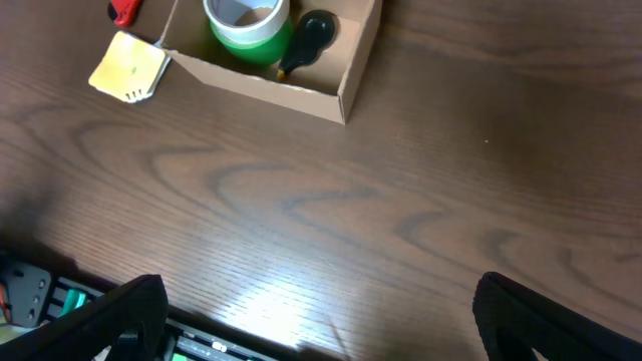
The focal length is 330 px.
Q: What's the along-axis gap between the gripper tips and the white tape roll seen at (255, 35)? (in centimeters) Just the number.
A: 27.9
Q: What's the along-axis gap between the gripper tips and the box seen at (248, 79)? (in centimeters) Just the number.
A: 25.5
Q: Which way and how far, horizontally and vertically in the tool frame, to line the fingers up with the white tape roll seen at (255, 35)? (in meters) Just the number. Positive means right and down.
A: [-0.064, -0.067]
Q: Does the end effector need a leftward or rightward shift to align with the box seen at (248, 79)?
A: left
